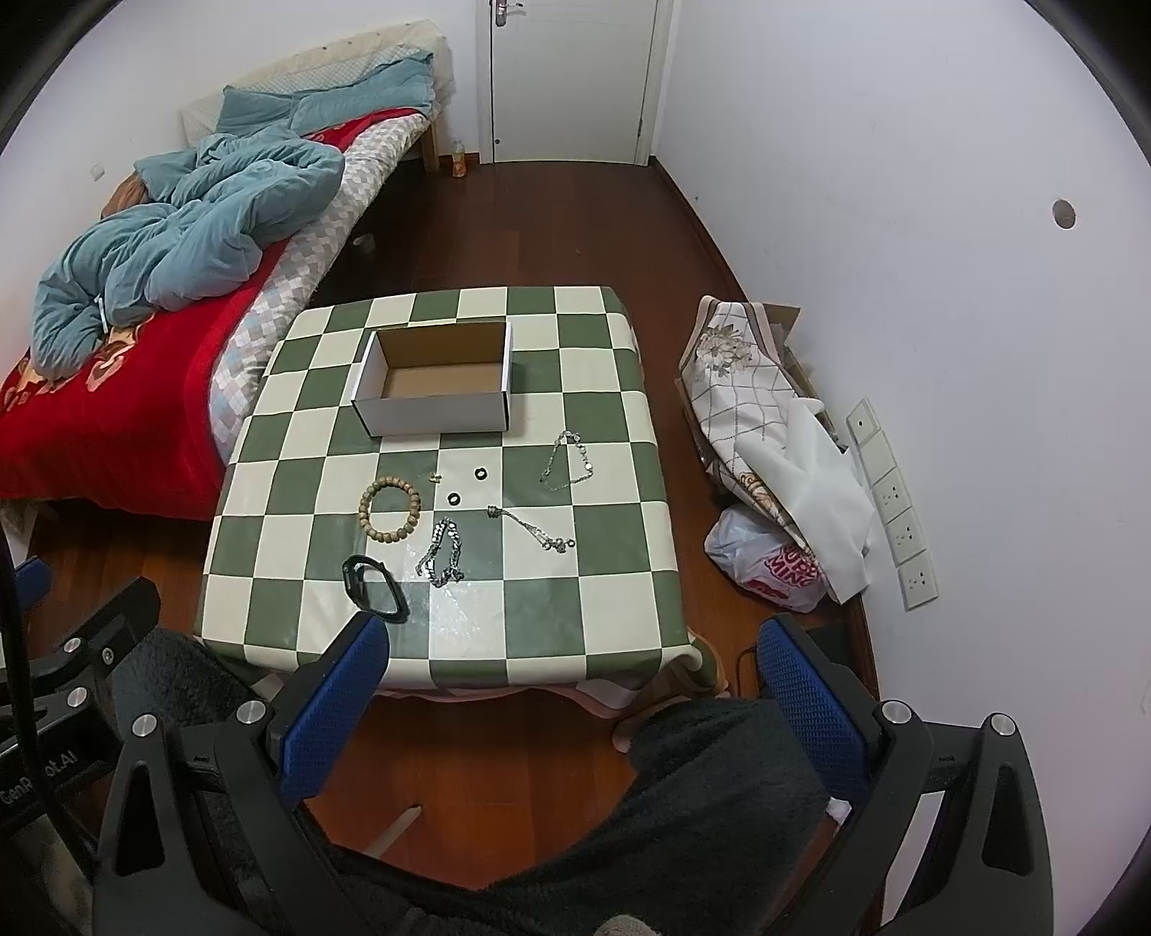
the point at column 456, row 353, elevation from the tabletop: 2.4 centimeters.
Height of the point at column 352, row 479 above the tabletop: 0.0 centimeters.
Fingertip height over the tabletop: 30.0 centimeters.
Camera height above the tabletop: 43.0 centimeters.
